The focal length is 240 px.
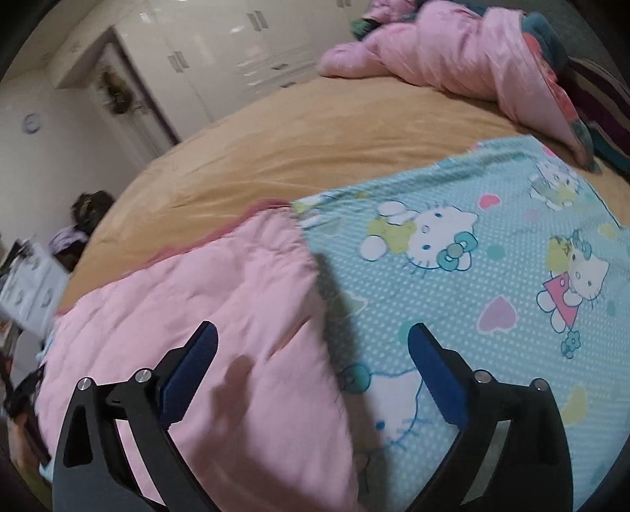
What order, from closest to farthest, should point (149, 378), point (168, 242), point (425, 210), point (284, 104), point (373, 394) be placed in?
point (149, 378) → point (373, 394) → point (425, 210) → point (168, 242) → point (284, 104)

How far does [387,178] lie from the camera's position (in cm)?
28.1

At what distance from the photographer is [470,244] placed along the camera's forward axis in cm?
18.9

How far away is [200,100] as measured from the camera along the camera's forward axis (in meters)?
1.75

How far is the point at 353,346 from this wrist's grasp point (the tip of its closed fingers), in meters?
0.06

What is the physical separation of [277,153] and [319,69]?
101.9 cm

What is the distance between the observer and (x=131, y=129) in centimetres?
203.1

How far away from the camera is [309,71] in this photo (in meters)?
1.76

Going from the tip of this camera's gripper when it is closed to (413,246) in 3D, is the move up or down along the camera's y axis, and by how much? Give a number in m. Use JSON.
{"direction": "up", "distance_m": 0.048}

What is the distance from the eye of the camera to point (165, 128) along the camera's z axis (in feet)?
6.31

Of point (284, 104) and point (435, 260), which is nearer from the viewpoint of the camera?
point (435, 260)

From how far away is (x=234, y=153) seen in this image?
59.0cm

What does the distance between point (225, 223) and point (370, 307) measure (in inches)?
9.98

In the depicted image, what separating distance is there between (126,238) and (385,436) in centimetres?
70.9

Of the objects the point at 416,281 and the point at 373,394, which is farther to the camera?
the point at 416,281

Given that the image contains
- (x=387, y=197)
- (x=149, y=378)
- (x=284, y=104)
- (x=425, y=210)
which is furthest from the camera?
(x=284, y=104)

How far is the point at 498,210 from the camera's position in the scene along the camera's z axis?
19.9cm

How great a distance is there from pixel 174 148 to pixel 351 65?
3.653ft

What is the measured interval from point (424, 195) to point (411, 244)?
0.250 ft

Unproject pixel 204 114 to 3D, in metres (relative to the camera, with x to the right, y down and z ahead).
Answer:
(-1.052, -1.393, 1.863)

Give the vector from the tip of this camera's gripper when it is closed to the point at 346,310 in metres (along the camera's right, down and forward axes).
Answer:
(0.027, 0.006, 0.067)

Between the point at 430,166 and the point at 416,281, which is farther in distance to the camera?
the point at 430,166

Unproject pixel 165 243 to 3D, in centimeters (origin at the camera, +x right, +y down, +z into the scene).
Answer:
(-27.2, -2.8, 38.8)

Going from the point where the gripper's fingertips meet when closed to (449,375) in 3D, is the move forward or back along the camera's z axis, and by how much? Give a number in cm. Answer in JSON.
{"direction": "back", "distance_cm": 6.0}

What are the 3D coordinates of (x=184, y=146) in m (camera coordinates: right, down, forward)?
(-0.687, -0.601, 1.063)

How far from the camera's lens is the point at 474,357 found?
133 millimetres

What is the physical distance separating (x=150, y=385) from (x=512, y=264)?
0.26 meters
